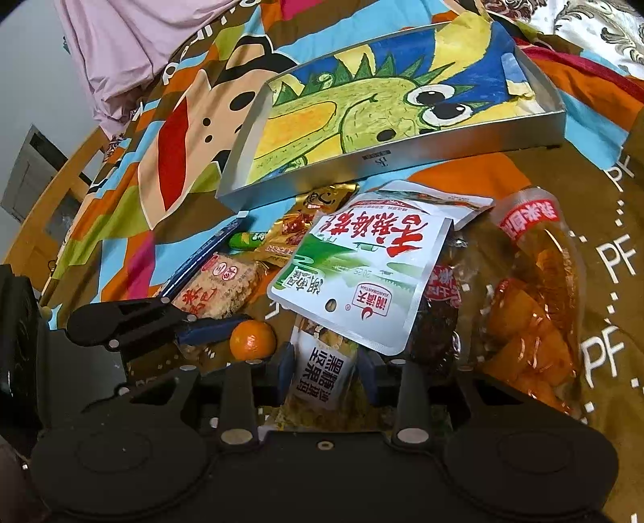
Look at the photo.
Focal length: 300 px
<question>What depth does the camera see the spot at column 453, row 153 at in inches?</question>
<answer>around 8.3 inches</answer>
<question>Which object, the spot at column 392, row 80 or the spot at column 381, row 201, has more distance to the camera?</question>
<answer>the spot at column 392, row 80</answer>
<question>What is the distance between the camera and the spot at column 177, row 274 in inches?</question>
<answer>around 11.3 inches</answer>
